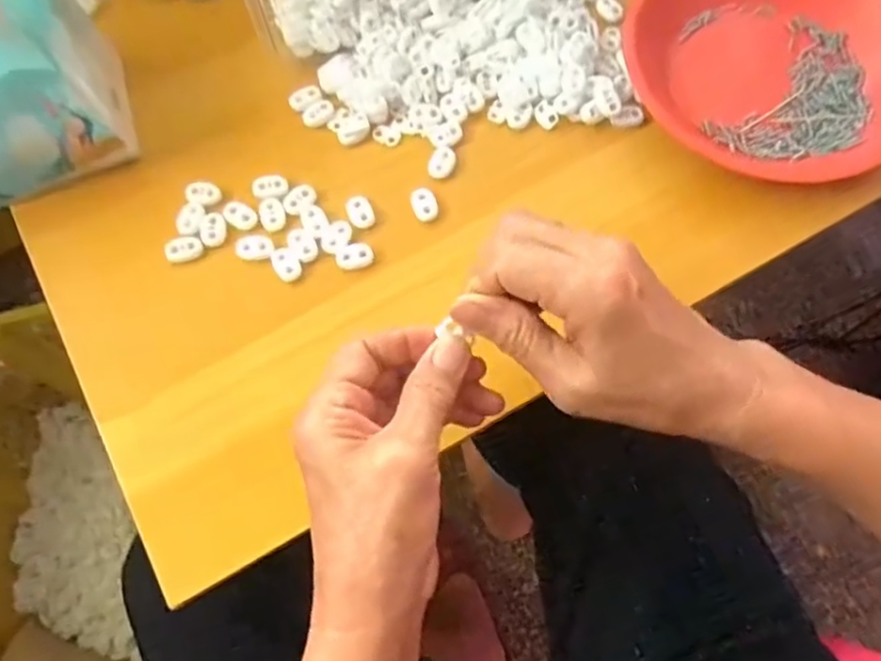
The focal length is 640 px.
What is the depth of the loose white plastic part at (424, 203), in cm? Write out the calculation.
Edge pixels: (425, 187), (425, 223)
Actual size ≈ 2.3 cm
Size in the image = 223 - 187 = 36 px
Distance from the camera = focal length * actual size / size in the image = 640 * 2.3 / 36 = 40.9 cm
